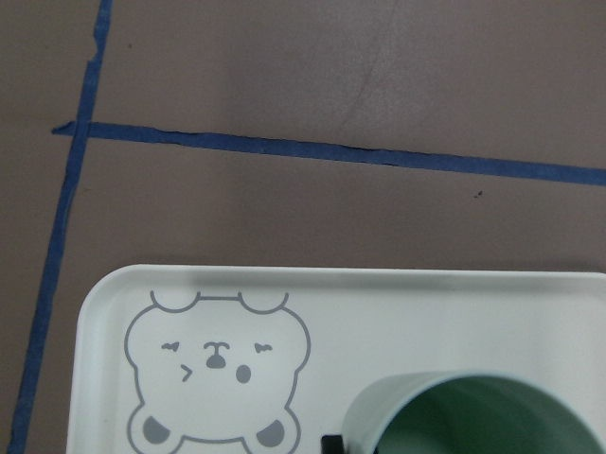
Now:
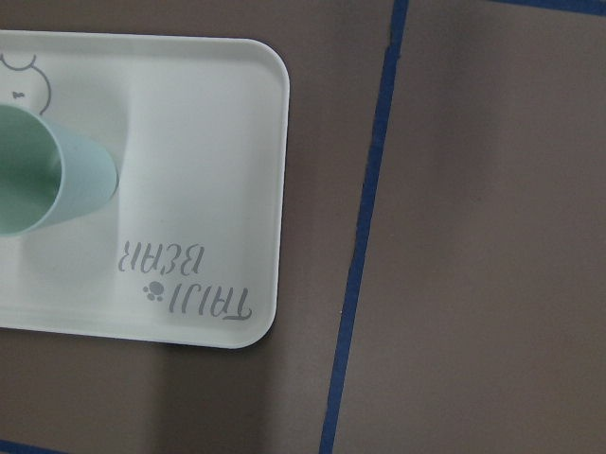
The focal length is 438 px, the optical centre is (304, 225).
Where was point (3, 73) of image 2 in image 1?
[241, 317]
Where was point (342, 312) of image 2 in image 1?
out of view
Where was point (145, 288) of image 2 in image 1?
out of view
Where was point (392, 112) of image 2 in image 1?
out of view
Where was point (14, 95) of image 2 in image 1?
[257, 348]
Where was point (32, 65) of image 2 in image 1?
[283, 307]
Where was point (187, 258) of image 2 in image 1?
out of view
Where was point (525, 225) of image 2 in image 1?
out of view
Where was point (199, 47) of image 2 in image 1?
[514, 276]
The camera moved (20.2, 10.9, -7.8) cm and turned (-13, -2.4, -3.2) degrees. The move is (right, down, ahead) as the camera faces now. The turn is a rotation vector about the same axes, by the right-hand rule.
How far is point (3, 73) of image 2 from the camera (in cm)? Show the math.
Same point in image 1: (241, 317)
Lens distortion: small
Without the rotation = (241, 317) rotated by (13, 2.4, 3.2) degrees = (259, 213)
Shift in x = 259 - 3 = 256 px
Pixels from centre = 259 - 304 = -45 px
Depth = (focal length · move right - pixels from centre · move ahead) / shift = (438 · 20.2 - (-45) · (-7.8)) / 256 = (8847.6 - 351) / 256 = 8496.6 / 256 = 33.2 cm
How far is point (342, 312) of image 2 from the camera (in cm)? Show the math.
Same point in image 1: out of view, so can't triangulate
Estimated depth ≈ 32.4 cm
